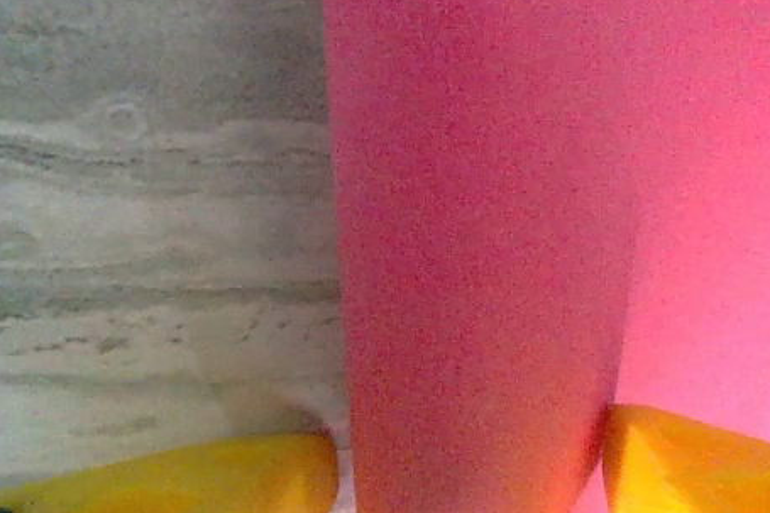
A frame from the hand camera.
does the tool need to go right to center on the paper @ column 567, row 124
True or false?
true
